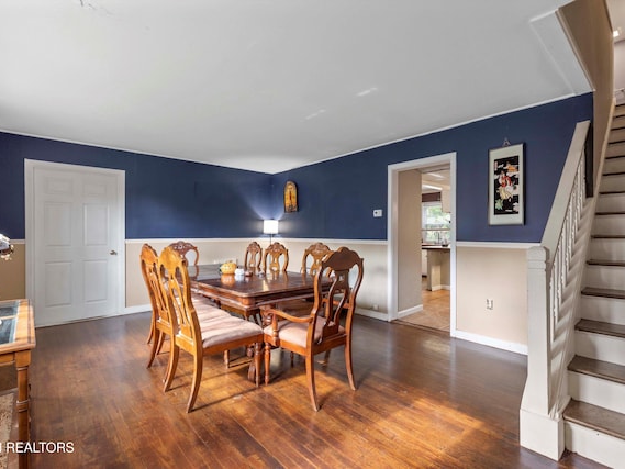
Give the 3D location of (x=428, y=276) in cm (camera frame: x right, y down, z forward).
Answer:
(231, 82, 637)

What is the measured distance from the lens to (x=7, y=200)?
4.07 m

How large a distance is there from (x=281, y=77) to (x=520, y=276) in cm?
286

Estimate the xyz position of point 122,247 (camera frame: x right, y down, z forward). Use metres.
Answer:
(-2.71, 0.19, 4.81)

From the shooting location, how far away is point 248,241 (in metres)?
6.19

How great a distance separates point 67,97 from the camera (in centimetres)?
299

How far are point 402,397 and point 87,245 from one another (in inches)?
175

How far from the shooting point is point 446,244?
796 cm

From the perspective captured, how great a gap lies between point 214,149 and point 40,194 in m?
2.20

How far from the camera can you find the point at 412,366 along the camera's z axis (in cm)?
284

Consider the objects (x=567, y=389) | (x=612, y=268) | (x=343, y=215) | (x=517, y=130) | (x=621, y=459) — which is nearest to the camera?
(x=621, y=459)

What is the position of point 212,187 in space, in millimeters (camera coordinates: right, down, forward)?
(-1718, -820, 5748)

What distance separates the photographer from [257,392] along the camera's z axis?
94.0 inches

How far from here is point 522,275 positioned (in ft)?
10.2

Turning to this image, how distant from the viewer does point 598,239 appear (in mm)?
2350

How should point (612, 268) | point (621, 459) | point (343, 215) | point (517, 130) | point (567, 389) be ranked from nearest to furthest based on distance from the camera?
point (621, 459) → point (567, 389) → point (612, 268) → point (517, 130) → point (343, 215)

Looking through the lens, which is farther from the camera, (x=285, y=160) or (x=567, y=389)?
(x=285, y=160)

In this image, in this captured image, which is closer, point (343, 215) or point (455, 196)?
point (455, 196)

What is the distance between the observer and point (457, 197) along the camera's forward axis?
3634mm

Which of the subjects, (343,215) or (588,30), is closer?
(588,30)

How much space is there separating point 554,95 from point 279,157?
3578 millimetres

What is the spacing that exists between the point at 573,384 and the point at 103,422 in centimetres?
276

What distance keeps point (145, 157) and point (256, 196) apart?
6.50 feet
